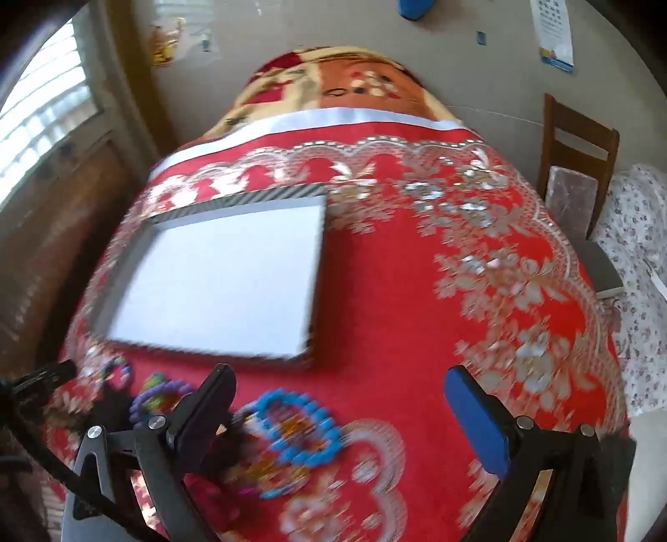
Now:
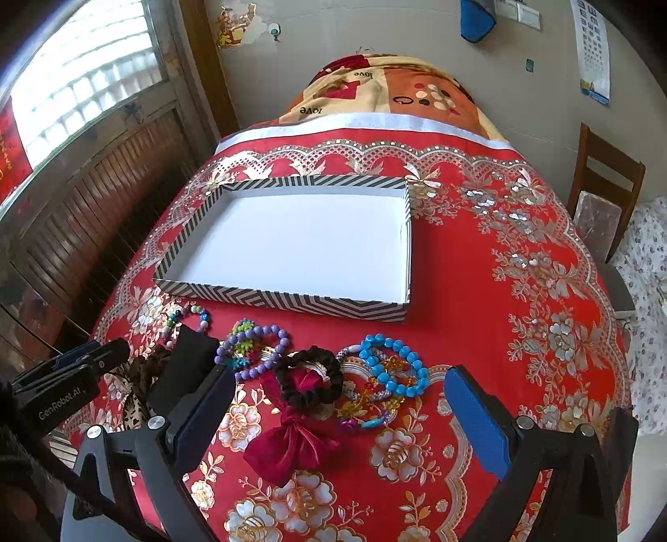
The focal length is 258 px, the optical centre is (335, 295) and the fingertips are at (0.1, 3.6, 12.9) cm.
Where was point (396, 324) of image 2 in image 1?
[304, 373]
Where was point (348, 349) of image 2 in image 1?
[245, 407]
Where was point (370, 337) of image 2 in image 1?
[269, 393]
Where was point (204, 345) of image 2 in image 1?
[121, 402]
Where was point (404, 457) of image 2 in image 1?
[319, 526]
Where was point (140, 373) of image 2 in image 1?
[79, 426]
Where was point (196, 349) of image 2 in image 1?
[116, 406]
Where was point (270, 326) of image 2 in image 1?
[177, 380]
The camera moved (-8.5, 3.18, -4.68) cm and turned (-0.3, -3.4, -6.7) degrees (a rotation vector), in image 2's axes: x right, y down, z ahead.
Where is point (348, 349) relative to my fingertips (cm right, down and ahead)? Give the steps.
Match in image 1: (245, 407)
Lens distortion: too large to triangulate
Depth ≈ 24.0 cm
Right of the camera = (x - centre x) · depth / focal length = (348 - 335) · 24.0 / 258 = 1.2 cm
Down from the camera = (y - centre y) · depth / focal length = (349 - 295) · 24.0 / 258 = 5.0 cm
Offset = (right, down, depth) - fingertips = (1.2, 5.0, 24.0) - (0.1, 3.6, 12.9) = (1.1, 1.4, 11.1) cm
Is that point where the fingertips would close? no
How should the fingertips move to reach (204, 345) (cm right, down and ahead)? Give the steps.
Match in image 1: (121, 402)
Lens distortion: too large to triangulate
Depth ≈ 23.6 cm
Right of the camera ≈ -13.5 cm
Down from the camera ≈ 5.0 cm
Offset = (right, down, depth) - fingertips = (-13.5, 5.0, 23.6) - (0.1, 3.6, 12.9) = (-13.6, 1.4, 10.7) cm
Is that point where the fingertips would close? no
